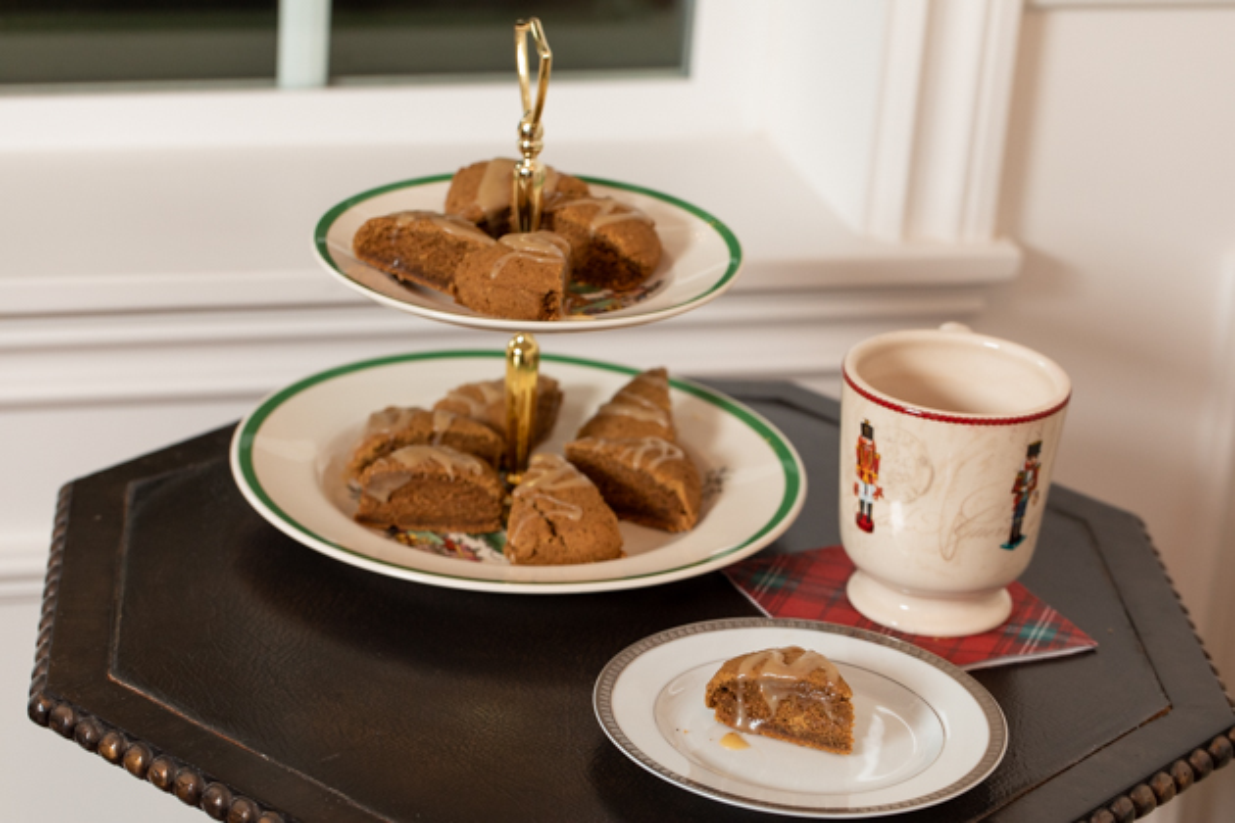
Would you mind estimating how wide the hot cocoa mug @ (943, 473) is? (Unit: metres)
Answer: roughly 0.086 metres
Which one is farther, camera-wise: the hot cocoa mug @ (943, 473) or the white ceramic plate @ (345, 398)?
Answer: the white ceramic plate
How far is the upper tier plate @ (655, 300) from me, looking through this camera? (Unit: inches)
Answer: roughly 34.6 inches
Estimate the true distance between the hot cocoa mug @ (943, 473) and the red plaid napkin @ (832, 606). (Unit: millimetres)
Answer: roughly 91 millimetres
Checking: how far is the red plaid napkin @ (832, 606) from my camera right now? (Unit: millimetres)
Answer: roughly 874 millimetres
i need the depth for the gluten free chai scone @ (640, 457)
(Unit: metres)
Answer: roughly 0.904 metres
